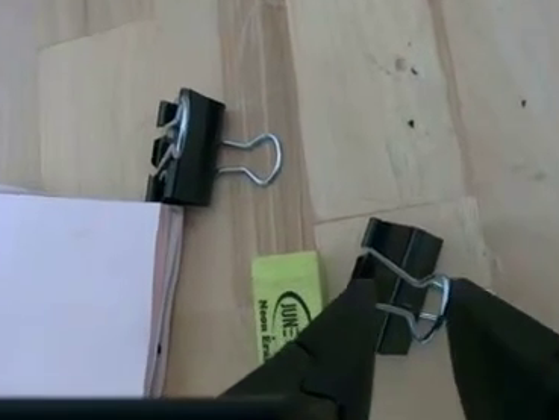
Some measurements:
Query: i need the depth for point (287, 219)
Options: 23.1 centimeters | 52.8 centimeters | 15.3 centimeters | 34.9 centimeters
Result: 15.3 centimeters
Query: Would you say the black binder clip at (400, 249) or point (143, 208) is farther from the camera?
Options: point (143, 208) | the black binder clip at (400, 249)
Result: point (143, 208)
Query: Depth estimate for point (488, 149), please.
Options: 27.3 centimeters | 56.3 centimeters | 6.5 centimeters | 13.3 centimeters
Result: 13.3 centimeters
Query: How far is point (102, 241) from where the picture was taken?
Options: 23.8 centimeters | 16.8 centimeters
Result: 16.8 centimeters
